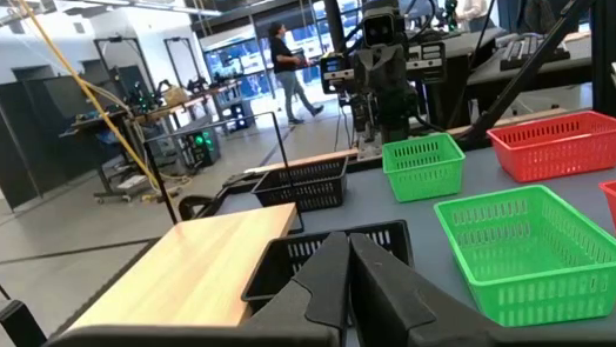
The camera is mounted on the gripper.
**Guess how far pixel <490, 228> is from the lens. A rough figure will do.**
0.41 m

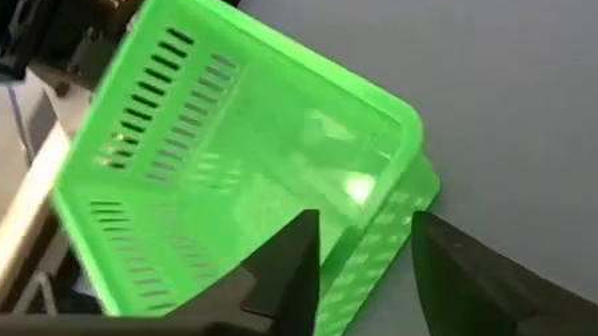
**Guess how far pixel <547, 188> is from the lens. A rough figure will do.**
0.13 m

